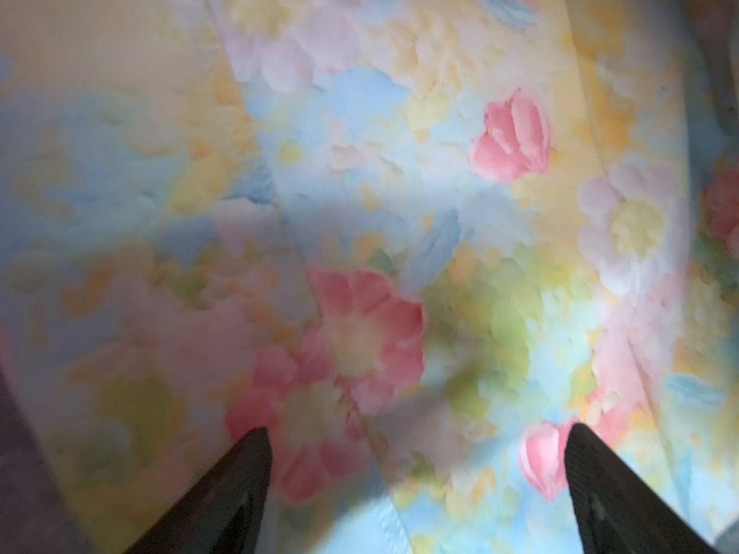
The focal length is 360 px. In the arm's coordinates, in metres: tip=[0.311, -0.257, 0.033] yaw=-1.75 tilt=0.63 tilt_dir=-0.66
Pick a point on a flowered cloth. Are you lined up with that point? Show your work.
Flowered cloth: pixel (463, 201)
Spot straight below the gripper: (394, 421)
Error right in the picture ≈ 0.022 m
Error up in the picture ≈ 0.065 m
Picture right, in the arm's axes = (cos(yaw), sin(yaw)) = (cos(-1.75), sin(-1.75)) = (-0.178, -0.984)
Picture up, in the arm's axes = (-sin(yaw), cos(yaw)) = (0.984, -0.178)
Move = error right * picture right + error up * picture up = 0.022 * (-0.178, -0.984) + 0.065 * (0.984, -0.178) = (0.060, -0.033) m
Target = tip + move = (0.311, -0.257) + (0.060, -0.033) = (0.371, -0.290) m
Distance to move = sqrt(0.060^2 + (-0.033)^2) = 0.068 m
Lined up (within 0.02 m)? 0.068 >= 0.02, so no
